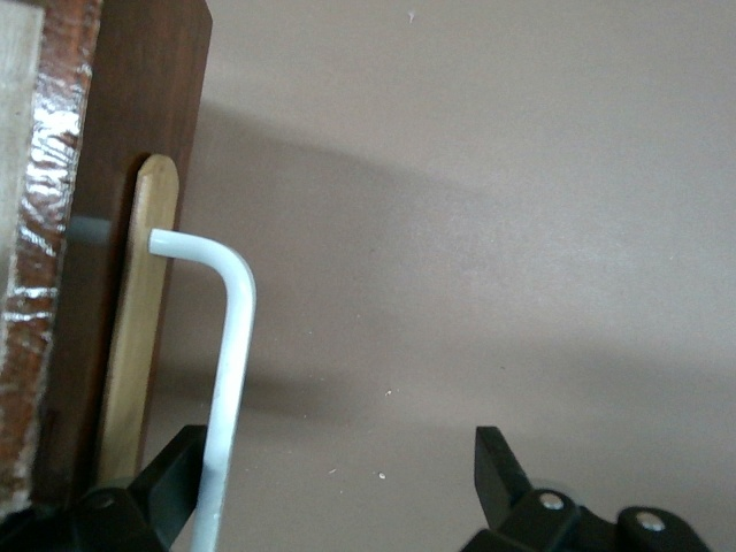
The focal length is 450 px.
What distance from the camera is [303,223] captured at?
10.97 inches

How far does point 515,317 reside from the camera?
0.29 m

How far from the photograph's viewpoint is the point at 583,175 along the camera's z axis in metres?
0.29

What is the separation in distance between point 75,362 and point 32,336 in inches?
0.57

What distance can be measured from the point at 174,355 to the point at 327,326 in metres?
0.10

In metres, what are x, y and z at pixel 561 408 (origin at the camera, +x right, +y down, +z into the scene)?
(0.127, 0.086, 0.297)

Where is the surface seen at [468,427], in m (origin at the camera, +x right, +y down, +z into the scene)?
(0.064, 0.096, 0.292)

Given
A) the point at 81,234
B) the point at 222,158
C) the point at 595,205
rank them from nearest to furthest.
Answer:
1. the point at 81,234
2. the point at 222,158
3. the point at 595,205

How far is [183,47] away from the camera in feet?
0.48

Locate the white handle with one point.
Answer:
(230, 381)

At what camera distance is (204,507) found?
13.2 cm

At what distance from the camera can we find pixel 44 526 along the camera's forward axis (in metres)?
0.10

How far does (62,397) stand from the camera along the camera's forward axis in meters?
0.10

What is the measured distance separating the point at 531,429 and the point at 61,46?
30.4cm

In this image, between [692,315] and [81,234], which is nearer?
[81,234]

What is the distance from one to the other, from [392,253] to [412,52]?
128 mm

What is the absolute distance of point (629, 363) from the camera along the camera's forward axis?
0.985 ft

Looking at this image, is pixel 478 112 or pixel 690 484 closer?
pixel 478 112
